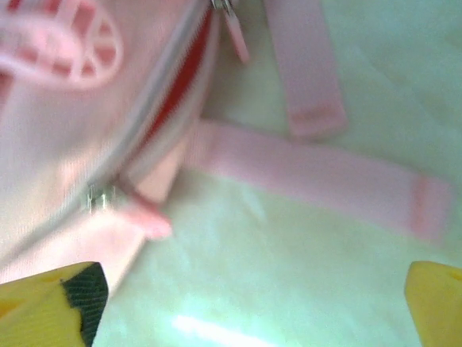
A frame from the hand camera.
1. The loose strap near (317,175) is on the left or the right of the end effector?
right
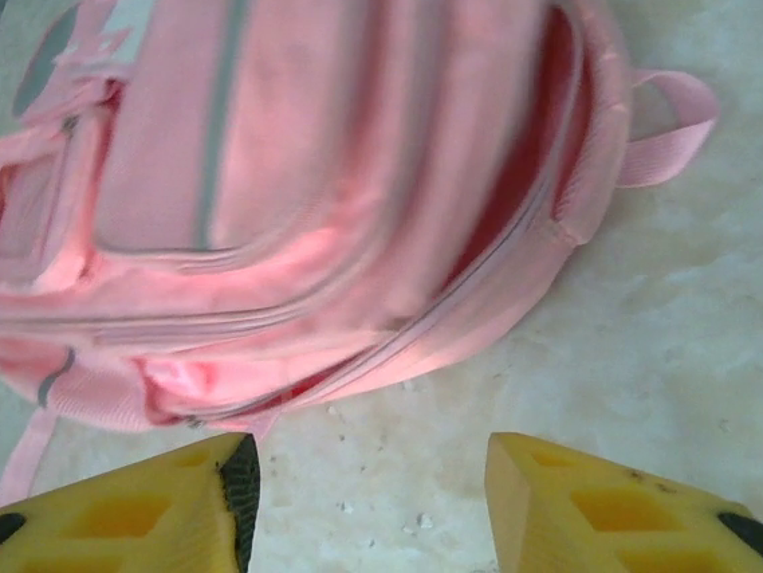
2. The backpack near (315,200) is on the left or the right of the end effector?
left
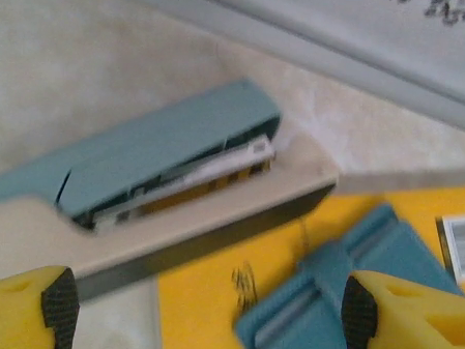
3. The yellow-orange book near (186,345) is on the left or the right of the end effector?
left
